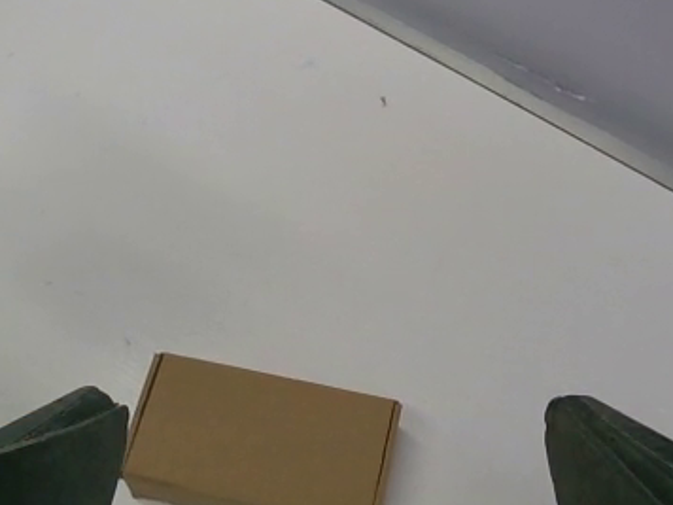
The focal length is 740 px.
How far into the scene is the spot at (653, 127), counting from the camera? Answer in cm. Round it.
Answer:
69 cm from the camera.
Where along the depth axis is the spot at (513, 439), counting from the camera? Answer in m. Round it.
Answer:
That's 0.56 m.
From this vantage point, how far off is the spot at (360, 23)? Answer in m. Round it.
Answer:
Roughly 0.77 m from the viewpoint.
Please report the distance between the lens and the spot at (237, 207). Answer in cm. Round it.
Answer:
Maybe 66 cm.
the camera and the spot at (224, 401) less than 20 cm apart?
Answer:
No.
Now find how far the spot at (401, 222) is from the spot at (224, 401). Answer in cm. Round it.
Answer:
Estimated: 23 cm.
